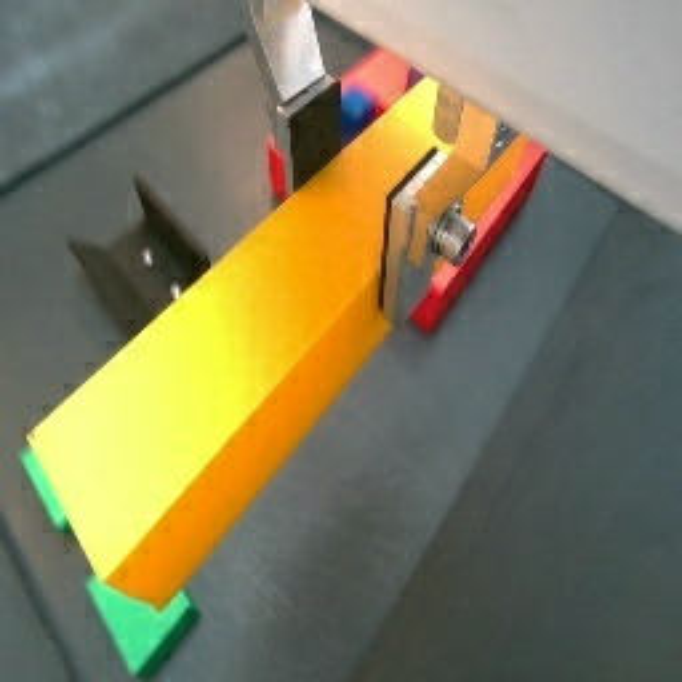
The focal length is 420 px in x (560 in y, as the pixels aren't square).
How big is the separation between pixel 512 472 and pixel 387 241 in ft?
0.817

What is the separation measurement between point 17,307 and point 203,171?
22.7 cm

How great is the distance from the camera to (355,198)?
0.154 meters

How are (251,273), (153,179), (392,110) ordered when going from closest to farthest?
(251,273) < (392,110) < (153,179)

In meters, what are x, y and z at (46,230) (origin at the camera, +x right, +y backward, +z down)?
(-0.321, -0.461, -0.093)

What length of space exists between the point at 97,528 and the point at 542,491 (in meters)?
0.288

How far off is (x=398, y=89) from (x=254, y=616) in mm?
453

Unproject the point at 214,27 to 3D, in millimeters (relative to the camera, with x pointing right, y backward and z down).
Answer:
(-175, -608, -346)

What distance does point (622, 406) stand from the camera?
0.306m

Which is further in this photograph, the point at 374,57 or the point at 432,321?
the point at 374,57

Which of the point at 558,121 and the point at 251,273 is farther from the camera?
the point at 251,273

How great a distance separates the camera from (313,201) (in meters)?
0.153

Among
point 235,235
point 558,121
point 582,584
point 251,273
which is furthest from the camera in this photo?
point 235,235

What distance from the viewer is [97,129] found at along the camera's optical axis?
532 mm

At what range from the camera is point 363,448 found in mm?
367

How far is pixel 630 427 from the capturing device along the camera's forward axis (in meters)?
0.289

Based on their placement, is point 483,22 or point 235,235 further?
point 235,235

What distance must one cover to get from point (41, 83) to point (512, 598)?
63.2cm

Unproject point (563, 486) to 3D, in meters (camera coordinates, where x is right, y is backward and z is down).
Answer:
(0.161, -0.290, 0.077)

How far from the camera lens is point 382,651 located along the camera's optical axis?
0.941 ft

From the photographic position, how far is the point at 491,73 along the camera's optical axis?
0.213ft

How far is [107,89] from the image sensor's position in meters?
0.536

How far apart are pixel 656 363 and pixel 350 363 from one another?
0.287m
